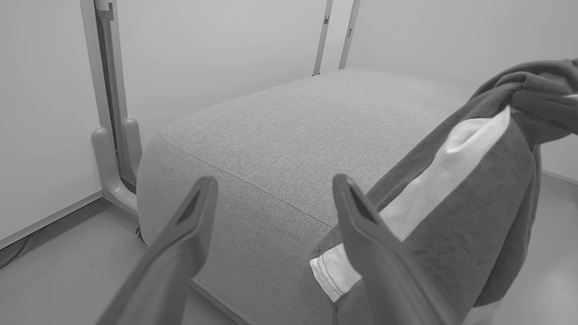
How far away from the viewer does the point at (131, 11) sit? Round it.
Looks like 63 centimeters.
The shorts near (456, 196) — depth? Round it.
17 centimeters, roughly.
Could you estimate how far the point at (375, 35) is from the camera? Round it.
Estimated at 132 centimeters.
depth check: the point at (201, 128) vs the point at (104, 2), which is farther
The point at (104, 2), I'd say.
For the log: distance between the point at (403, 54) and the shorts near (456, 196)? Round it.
Roughly 127 centimeters in a straight line.
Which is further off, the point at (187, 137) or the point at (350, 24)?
My answer is the point at (350, 24).
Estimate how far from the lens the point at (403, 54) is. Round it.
Roughly 127 centimeters from the viewpoint.
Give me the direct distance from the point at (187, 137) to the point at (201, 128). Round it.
They're about 3 centimeters apart.
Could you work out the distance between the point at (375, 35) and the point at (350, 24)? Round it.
~13 centimeters
